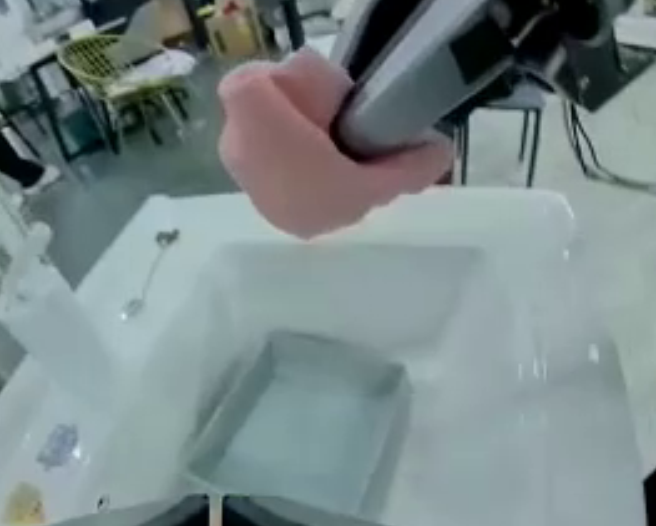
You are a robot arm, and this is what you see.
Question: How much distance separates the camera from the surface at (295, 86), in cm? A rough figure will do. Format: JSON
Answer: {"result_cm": 14}

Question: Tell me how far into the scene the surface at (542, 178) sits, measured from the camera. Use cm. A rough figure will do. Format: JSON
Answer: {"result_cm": 164}

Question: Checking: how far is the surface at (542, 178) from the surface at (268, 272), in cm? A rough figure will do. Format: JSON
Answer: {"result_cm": 164}

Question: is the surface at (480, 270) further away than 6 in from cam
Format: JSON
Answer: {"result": true}

